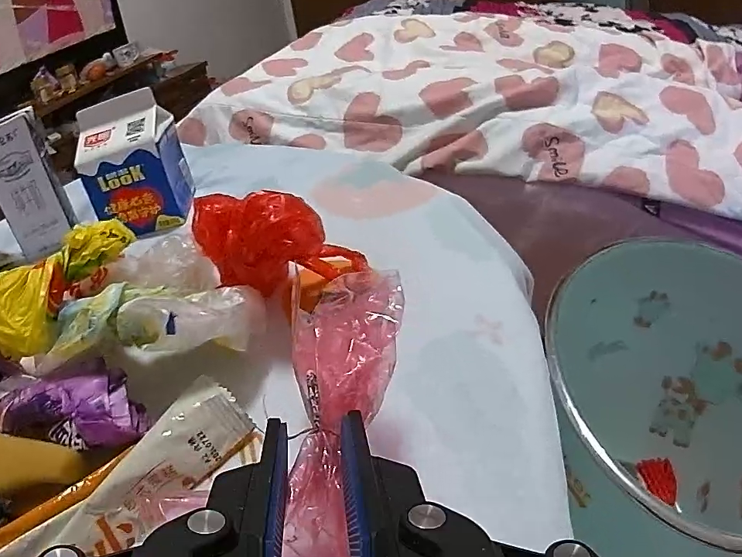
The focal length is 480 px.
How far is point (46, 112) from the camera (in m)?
1.60
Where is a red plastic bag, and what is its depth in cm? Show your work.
Location: (251, 236)
Endpoints: (276, 192), (282, 283)
Span in pixels = √((282 - 276)² + (283 - 192)²) = 91 px
Actual span ≈ 4.2 cm
Distance = focal length × actual span / span in pixels = 480 × 4.2 / 91 = 22.2 cm
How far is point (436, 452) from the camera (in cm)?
16.9
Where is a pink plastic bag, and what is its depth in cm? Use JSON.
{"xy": [341, 342], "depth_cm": 14.0}
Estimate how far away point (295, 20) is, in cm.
365.2
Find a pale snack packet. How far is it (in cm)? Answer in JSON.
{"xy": [203, 429], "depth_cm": 18.6}
